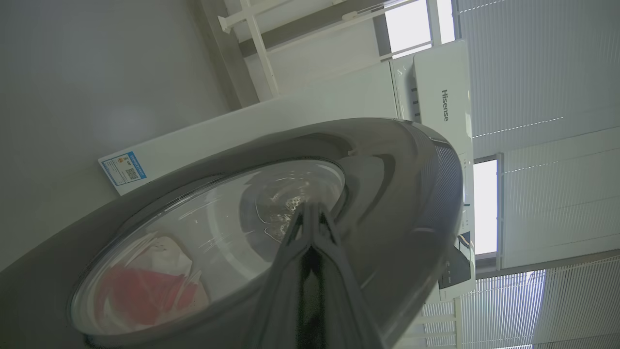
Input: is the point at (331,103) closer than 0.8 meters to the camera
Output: yes
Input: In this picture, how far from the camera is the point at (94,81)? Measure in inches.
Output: 22.2 inches
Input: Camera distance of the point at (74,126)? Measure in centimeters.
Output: 50.9 centimeters
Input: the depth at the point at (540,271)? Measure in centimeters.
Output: 157.7 centimeters
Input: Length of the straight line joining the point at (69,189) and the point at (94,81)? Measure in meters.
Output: 0.283 meters
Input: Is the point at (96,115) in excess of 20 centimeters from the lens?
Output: yes
